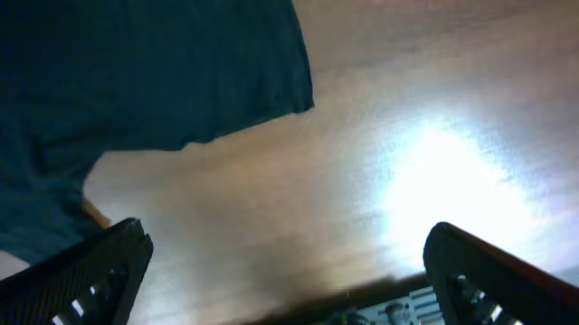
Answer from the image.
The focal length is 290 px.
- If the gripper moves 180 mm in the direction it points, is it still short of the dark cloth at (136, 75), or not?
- yes
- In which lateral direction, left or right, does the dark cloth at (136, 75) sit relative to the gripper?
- Looks like left.
